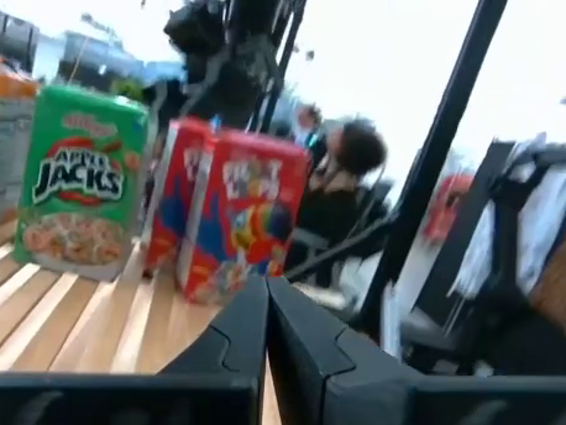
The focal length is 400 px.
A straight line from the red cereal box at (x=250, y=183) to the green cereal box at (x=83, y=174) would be 4.5 inches long.
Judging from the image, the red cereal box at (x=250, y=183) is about 4.8 inches long.
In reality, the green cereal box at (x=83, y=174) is 3.1 inches wide.
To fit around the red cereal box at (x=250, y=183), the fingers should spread 3.0 inches.
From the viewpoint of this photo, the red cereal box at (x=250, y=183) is 11.4 inches away.
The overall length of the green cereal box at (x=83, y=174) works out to 4.8 inches.
